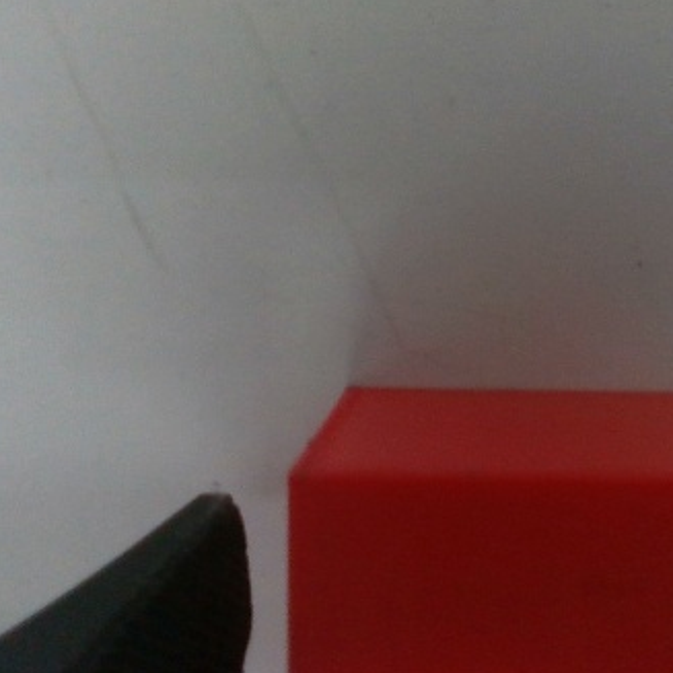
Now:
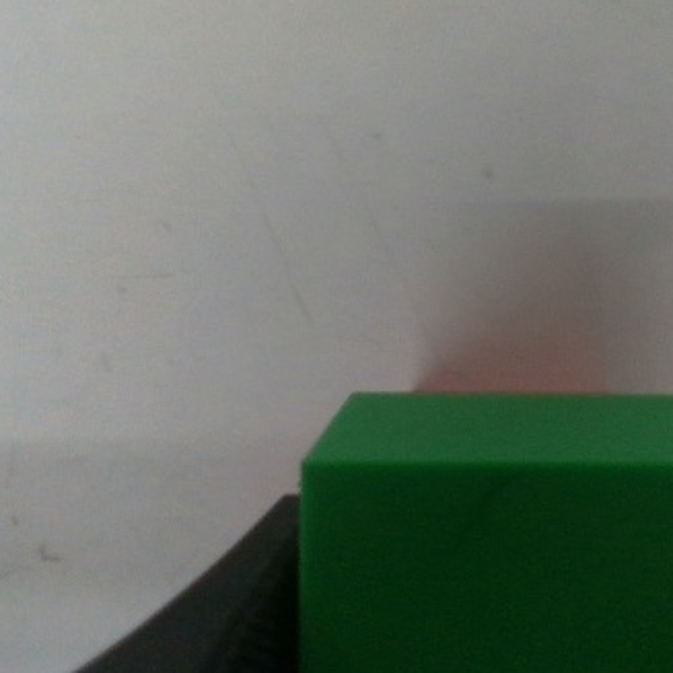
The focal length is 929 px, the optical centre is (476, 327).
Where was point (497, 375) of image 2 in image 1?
[497, 367]
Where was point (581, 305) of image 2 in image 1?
[643, 250]
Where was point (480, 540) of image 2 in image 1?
moved
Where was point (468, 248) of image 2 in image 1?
[451, 146]
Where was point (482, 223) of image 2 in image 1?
[477, 102]
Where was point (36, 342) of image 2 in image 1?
out of view
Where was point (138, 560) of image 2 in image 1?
out of view
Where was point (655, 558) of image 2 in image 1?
moved
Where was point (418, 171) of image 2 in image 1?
[363, 5]
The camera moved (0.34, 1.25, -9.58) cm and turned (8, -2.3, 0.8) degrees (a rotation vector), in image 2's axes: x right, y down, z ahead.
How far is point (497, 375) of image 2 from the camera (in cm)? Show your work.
In image 1: (497, 367)
Lens distortion: small
With the camera's turn undone = (497, 367) rotated by (-8, 2.3, -0.8) degrees = (537, 498)
Shift in y = 498 - 375 = 123 px
Pixels from centre = 498 - 327 = 171 px
Depth = (focal length * move down - pixels from centre * move ahead) / shift = (929 * 1.25 - 171 * (-9.58)) / 123 = (1161.25 - (-1638.18)) / 123 = 2799.43 / 123 = 22.8 cm
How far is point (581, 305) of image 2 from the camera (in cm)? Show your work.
In image 1: (643, 250)
Lens distortion: small
With the camera's turn undone = (643, 250) rotated by (-8, 2.3, -0.8) degrees = (681, 377)
Shift in x = 681 - 581 = 100 px
Pixels from centre = 681 - 476 = 205 px
Depth = (focal length * move right - pixels from centre * move ahead) / shift = (929 * 0.34 - 205 * (-9.58)) / 100 = (315.86 - (-1963.9)) / 100 = 2279.76 / 100 = 22.8 cm
